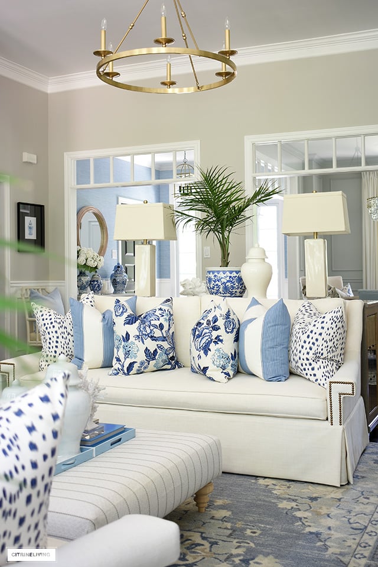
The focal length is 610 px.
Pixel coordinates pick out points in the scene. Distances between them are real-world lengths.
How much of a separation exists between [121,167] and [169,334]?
5.42 m

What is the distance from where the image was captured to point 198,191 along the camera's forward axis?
418 centimetres

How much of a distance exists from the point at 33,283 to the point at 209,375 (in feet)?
11.5

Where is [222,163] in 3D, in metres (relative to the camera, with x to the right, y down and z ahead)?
(0.32, -1.15, 5.81)

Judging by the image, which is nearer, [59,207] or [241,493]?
[241,493]

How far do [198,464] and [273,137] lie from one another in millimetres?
3979

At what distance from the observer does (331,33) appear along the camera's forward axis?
5.29 metres

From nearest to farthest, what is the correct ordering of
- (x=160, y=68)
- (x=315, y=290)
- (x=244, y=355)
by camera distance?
(x=244, y=355) → (x=315, y=290) → (x=160, y=68)

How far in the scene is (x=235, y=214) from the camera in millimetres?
4125

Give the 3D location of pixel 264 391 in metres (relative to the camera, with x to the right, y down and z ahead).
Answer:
(0.37, 0.53, 2.98)

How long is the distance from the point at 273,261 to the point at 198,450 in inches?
270

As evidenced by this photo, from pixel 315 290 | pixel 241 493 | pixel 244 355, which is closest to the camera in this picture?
pixel 241 493

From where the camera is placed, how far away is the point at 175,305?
375cm

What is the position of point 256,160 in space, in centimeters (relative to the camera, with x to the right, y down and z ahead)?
(65, -119, 587)

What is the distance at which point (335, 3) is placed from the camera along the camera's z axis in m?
4.68

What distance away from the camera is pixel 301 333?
3.16 metres

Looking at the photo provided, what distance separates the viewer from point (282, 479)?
2.94 metres

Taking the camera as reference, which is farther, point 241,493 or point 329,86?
point 329,86

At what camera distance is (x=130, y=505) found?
6.06 feet

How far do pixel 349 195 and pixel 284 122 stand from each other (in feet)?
17.2

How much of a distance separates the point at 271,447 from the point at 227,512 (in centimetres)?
52

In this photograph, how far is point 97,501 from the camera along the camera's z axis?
1.77 metres

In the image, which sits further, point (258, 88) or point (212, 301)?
point (258, 88)
